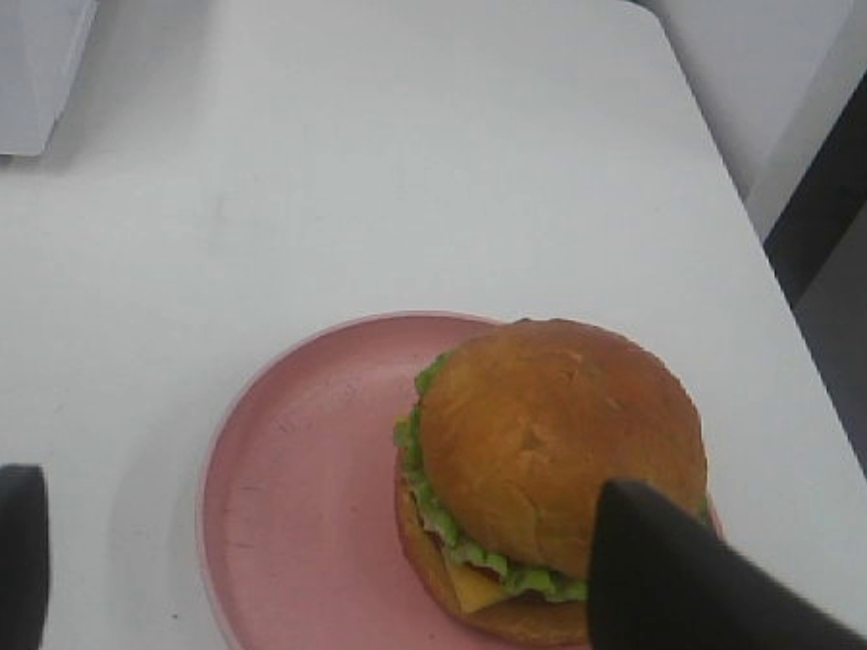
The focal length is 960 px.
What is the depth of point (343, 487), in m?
0.38
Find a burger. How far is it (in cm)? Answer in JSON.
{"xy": [553, 467], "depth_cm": 29.0}
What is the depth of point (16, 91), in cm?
48.2
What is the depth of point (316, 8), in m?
0.65
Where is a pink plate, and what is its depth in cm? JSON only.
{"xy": [332, 577], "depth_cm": 35.5}
